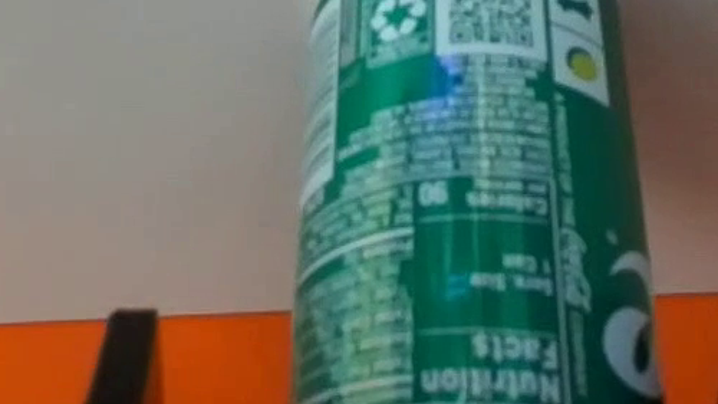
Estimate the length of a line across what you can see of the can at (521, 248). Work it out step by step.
Actual size ~ 5.5 cm
Endpoints: (297, 248), (648, 248)
Size in the image = 648 - 297 = 351 px
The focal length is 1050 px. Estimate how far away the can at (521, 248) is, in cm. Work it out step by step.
Distance from the camera = focal length * actual size / size in the image = 1050 * 5.5 / 351 = 16.5 cm
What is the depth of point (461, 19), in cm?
17.1
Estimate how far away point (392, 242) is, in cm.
15.7
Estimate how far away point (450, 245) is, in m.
0.15
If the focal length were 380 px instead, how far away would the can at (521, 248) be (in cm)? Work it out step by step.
Distance from the camera = focal length * actual size / size in the image = 380 * 5.5 / 351 = 6.0 cm
